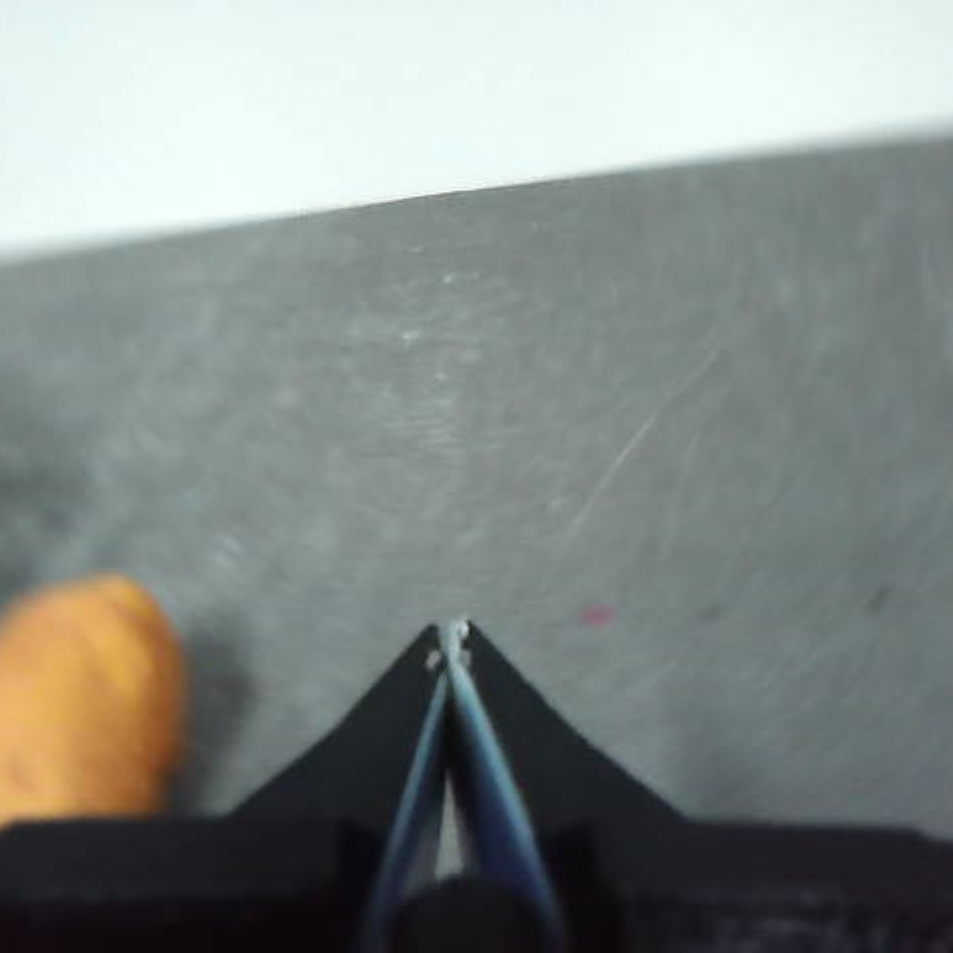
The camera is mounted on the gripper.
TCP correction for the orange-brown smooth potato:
105 mm left / 77 mm down
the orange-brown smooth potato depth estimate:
241 mm
